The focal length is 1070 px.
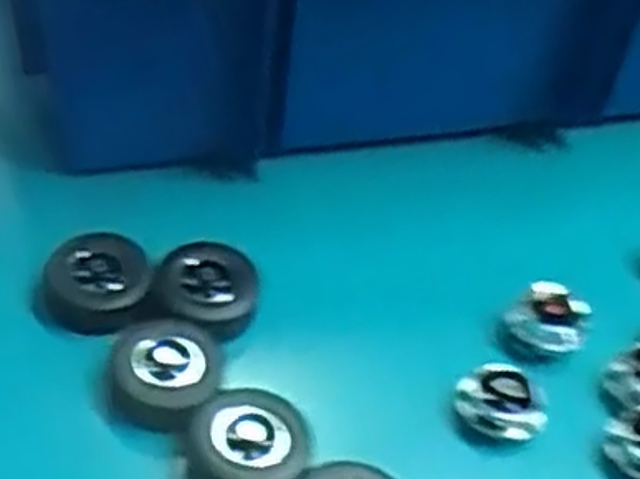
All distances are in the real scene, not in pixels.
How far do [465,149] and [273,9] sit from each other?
116 millimetres

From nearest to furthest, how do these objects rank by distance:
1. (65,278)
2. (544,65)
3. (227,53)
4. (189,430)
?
(189,430) < (65,278) < (227,53) < (544,65)

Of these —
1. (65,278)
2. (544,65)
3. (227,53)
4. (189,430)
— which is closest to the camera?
(189,430)

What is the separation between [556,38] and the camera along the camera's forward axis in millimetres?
447

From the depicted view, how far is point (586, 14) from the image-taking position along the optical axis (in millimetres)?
440

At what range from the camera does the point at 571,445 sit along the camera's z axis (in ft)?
1.175

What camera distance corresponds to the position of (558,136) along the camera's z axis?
477 millimetres

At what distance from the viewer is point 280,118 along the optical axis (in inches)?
18.03

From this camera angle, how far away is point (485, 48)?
0.444 metres

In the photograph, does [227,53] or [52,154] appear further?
[52,154]

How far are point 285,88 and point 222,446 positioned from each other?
0.553 feet

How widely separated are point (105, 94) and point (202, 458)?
171mm

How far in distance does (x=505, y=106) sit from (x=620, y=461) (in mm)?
173

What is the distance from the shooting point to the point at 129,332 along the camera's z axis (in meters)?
0.363

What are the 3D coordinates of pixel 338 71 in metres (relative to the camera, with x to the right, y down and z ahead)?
(0.006, -0.067, 0.438)

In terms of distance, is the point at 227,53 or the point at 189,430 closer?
the point at 189,430

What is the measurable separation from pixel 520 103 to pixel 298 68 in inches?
3.92

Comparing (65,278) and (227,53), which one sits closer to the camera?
(65,278)

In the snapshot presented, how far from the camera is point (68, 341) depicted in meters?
0.371

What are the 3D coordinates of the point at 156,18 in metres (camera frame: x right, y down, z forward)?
(-0.060, -0.080, 0.388)

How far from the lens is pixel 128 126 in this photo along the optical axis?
455 mm

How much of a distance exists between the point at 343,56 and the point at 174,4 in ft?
0.259

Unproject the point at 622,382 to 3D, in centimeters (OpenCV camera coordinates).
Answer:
(9.7, 4.8, 37.8)
